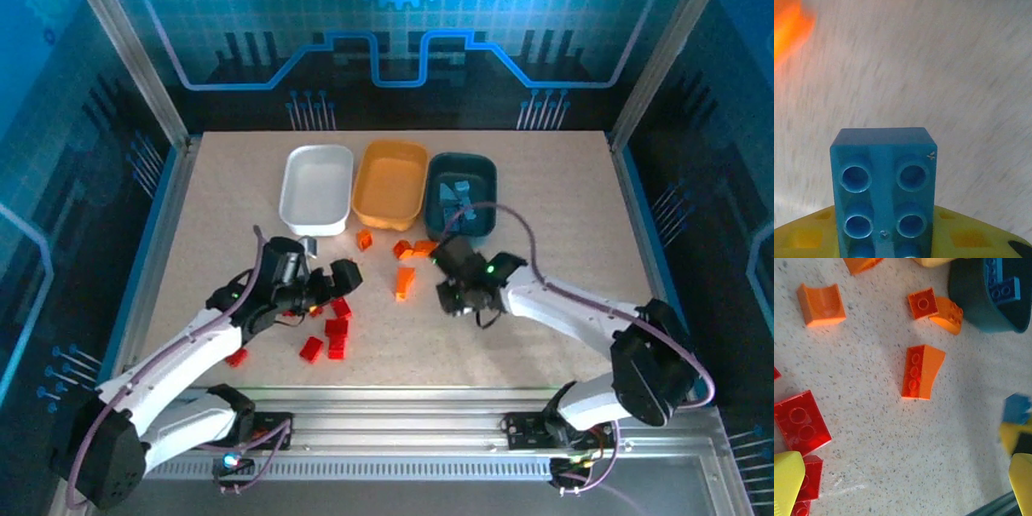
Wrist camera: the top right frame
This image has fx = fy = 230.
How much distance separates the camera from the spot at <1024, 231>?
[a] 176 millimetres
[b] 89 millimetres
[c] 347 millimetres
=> a
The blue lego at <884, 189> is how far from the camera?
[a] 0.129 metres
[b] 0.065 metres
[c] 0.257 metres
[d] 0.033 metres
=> b
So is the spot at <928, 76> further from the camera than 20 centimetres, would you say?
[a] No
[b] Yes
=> a
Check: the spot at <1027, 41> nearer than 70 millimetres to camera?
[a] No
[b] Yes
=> a
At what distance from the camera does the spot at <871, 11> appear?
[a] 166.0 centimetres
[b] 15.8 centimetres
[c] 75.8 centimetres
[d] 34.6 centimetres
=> b
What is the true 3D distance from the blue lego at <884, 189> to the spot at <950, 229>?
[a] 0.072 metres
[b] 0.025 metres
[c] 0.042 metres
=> b
